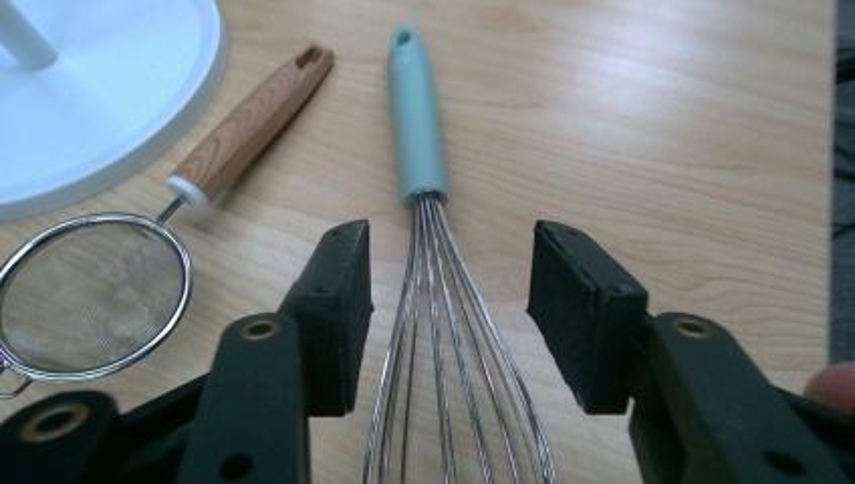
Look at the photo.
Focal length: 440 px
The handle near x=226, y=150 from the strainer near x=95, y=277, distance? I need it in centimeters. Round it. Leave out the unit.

8

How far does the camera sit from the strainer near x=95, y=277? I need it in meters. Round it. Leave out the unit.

0.20

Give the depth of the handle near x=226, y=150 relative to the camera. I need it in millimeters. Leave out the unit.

202

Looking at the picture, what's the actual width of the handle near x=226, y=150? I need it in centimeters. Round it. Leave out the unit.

2

